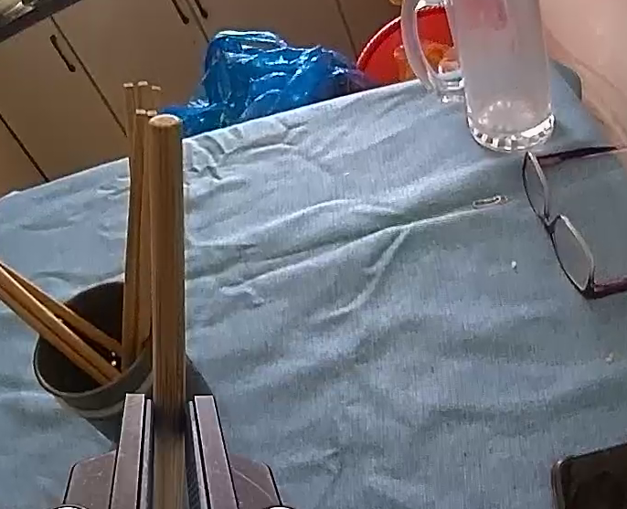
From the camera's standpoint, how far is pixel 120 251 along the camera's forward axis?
0.512 metres

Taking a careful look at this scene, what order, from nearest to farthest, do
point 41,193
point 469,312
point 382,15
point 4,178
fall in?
point 469,312
point 41,193
point 382,15
point 4,178

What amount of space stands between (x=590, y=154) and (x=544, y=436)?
24.5 centimetres

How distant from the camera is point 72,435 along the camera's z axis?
1.223 ft

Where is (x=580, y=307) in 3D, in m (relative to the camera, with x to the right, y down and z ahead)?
(0.180, 0.033, 0.341)

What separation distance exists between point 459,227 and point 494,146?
102mm

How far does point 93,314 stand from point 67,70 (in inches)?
54.78

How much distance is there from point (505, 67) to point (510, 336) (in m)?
0.210

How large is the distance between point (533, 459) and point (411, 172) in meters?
0.267

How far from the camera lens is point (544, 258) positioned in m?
0.376

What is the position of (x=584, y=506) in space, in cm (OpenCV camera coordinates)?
(15.1, 12.6, 25.0)

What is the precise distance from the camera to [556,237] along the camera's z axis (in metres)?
0.378

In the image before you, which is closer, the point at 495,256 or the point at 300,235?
the point at 495,256

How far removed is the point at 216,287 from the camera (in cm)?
44.4

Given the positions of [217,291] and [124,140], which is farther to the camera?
[124,140]

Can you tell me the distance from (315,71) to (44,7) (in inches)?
39.71

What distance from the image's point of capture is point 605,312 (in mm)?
331

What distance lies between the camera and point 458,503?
28.1cm

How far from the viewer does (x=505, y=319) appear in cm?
35.3

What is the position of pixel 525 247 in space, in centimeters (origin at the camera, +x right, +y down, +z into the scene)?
(15.5, -0.6, 38.8)

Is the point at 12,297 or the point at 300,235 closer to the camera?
the point at 12,297

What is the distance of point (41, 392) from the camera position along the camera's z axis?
41.0cm

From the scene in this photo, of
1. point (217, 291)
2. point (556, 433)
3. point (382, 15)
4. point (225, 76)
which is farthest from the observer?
point (382, 15)
